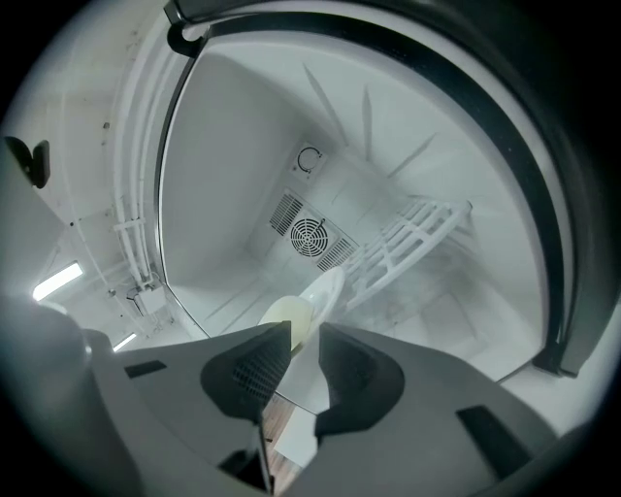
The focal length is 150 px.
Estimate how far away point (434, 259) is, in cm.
21.8
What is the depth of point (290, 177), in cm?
26.9
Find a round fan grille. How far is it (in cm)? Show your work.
Location: (309, 237)
Opposite edges: (309, 218), (309, 256)
Apparent size = 256 − 218 = 38 px
Real size ≈ 7.9 cm
Depth = focal length × real size / apparent size = 150 × 7.9 / 38 = 31.2 cm
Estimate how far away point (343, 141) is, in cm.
17.7
